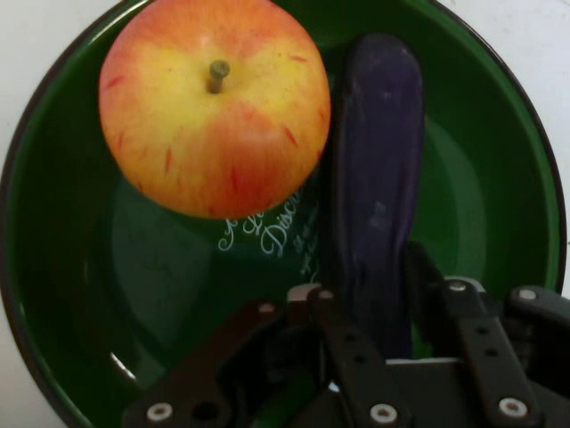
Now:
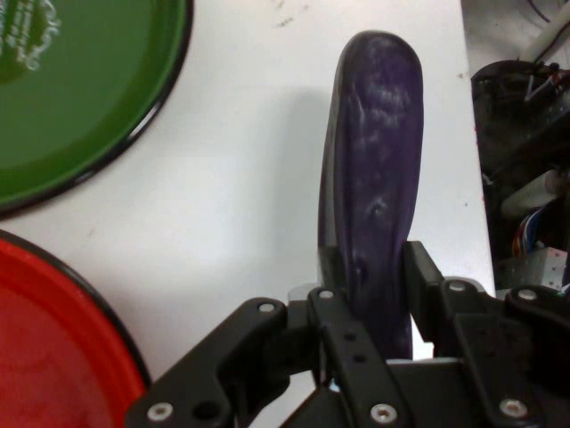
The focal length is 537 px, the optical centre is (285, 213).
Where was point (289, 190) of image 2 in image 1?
out of view
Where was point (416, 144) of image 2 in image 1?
moved
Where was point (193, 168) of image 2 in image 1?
out of view
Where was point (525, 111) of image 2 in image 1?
out of view
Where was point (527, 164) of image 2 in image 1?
out of view
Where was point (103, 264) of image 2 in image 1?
out of view
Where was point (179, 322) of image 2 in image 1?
out of view
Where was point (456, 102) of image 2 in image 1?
out of view
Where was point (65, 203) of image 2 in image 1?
out of view
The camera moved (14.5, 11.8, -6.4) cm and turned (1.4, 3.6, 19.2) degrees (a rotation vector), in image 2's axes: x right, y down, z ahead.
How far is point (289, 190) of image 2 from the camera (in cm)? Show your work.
In image 1: out of view, so can't triangulate
Depth by eye ≈ 30.2 cm
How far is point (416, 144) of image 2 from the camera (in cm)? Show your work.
In image 1: it moved, so can't triangulate
Depth by eye ≈ 20.0 cm
